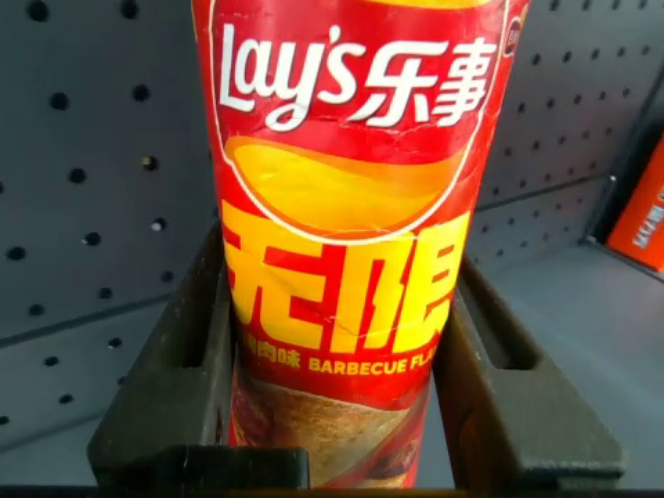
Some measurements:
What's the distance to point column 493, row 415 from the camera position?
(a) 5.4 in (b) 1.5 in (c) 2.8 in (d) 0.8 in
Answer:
c
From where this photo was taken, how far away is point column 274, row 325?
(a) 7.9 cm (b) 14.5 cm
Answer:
a
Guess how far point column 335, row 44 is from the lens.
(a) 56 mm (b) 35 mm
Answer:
a
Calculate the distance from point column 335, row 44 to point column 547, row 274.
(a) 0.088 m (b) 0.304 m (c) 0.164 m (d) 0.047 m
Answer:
b
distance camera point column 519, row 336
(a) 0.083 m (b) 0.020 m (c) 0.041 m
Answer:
a
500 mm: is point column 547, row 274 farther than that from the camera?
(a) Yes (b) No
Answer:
b
